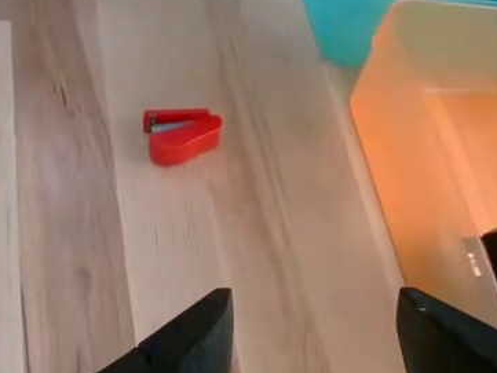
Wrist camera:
Find the true width of the small red stapler remover near (x=183, y=131).
[A] 58 millimeters
[B] 36 millimeters
B
Find the distance between the small red stapler remover near (x=183, y=131) and the camera.
[A] 422 millimeters
[B] 794 millimeters
[C] 119 millimeters
[D] 224 millimeters
D
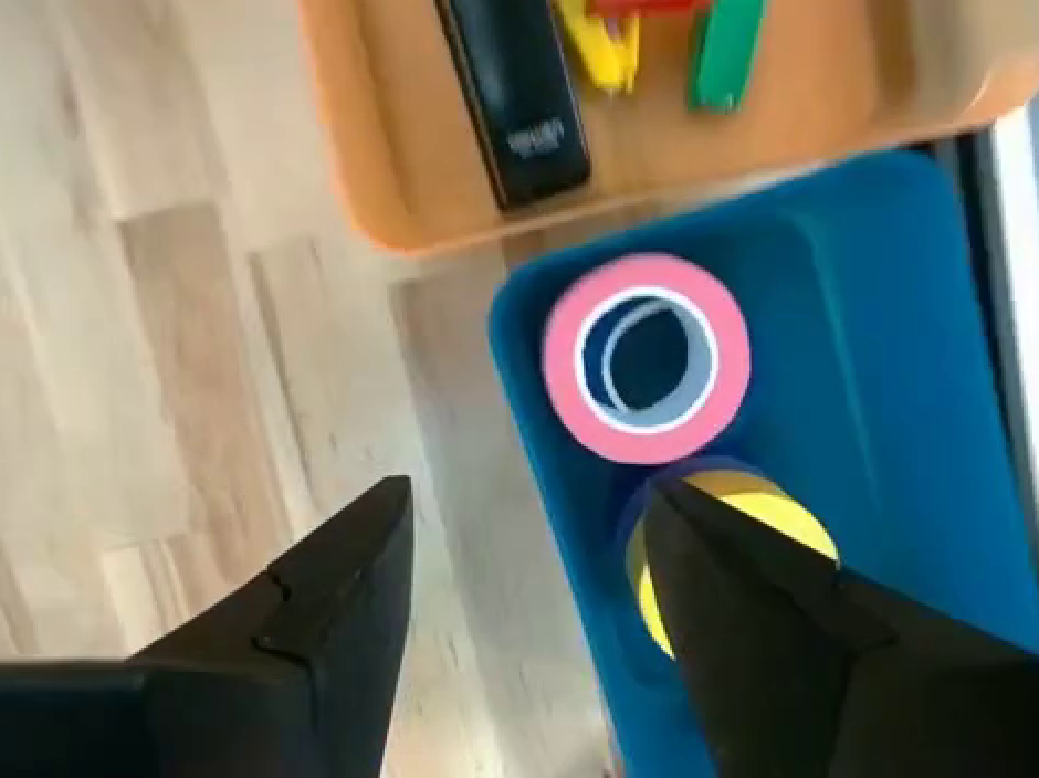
Find the true width of the pink tape roll near (x=651, y=436).
[A] 122 millimeters
[B] 59 millimeters
B
Find the distance between the blue bin near (x=867, y=425) and the camera.
[A] 124 millimeters
[B] 258 millimeters
B
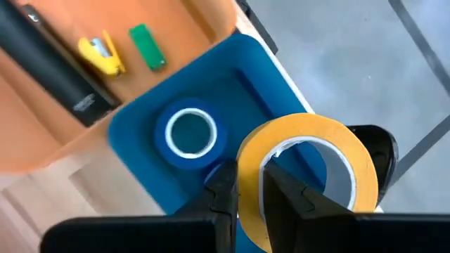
Find the true width of the dark blue roll near (x=186, y=161).
[A] 31 millimeters
[B] 59 millimeters
[C] 16 millimeters
B
Find the distance between the dark blue roll near (x=186, y=161) and the camera.
[A] 195 millimeters
[B] 102 millimeters
A
